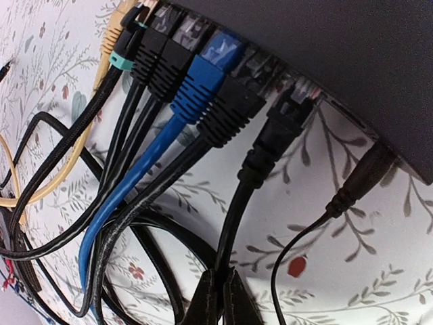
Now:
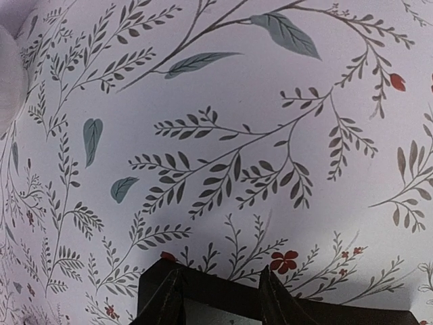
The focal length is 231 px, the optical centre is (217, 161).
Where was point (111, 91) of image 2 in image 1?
out of view
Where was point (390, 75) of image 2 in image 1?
out of view
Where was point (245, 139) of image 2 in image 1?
out of view
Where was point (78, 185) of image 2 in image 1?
out of view
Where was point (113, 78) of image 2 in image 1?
out of view
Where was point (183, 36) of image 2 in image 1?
out of view
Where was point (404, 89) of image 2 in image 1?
out of view
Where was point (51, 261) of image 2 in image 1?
out of view
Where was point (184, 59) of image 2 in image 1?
out of view
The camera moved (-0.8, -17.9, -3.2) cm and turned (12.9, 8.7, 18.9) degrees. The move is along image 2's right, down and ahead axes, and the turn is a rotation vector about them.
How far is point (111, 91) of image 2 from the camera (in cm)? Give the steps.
In image 1: out of view, so can't triangulate
Depth by eye ≈ 12.7 cm
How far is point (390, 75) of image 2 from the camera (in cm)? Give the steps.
In image 1: out of view, so can't triangulate
Depth by eye ≈ 8.7 cm
